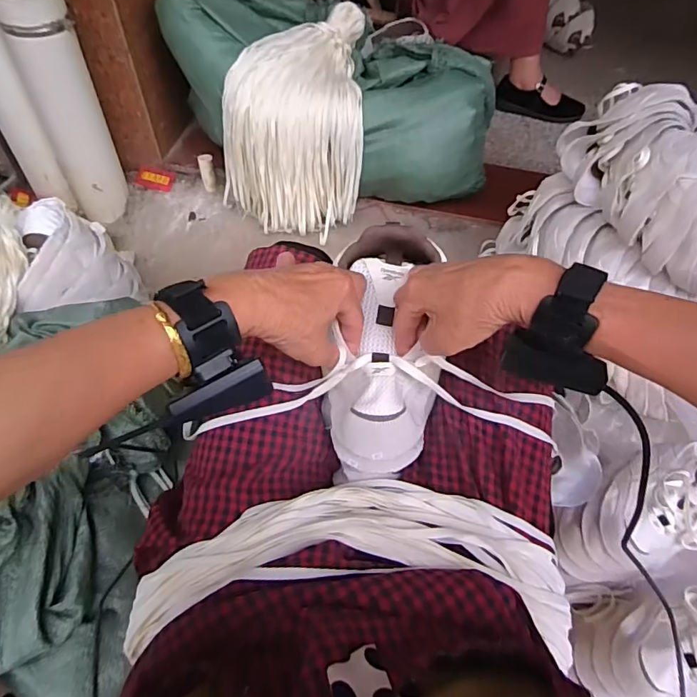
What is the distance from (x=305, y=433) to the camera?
45.9 centimetres

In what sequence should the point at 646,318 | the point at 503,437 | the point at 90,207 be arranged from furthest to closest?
1. the point at 90,207
2. the point at 503,437
3. the point at 646,318

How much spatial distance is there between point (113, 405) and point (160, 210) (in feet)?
3.06

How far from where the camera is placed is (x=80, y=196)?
107.0 centimetres

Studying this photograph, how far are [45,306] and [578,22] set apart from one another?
63.16 inches

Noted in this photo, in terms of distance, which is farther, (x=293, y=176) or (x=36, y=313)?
(x=293, y=176)

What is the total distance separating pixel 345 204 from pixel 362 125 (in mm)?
164

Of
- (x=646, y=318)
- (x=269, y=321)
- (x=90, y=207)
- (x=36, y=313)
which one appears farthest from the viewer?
(x=90, y=207)

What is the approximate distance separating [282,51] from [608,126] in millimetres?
578

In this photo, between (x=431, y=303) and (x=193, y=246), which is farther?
(x=193, y=246)

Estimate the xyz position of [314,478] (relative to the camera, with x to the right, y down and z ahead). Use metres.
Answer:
(-0.033, 0.127, 0.474)

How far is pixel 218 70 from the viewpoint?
88.7cm

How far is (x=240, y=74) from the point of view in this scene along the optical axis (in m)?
0.87

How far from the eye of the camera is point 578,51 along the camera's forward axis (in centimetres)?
145.4

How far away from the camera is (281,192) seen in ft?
3.18

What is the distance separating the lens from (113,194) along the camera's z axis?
1.06 m

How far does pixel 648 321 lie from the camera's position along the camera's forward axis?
0.891ft

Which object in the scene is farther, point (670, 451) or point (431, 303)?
point (670, 451)

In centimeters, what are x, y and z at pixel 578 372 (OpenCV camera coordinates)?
(16.4, 1.7, 34.5)

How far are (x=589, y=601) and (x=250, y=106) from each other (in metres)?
0.99

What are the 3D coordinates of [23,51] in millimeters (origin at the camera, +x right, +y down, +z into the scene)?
(-559, -511, 838)

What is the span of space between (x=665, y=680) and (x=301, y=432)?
537mm

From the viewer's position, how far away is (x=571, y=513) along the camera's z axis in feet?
2.38
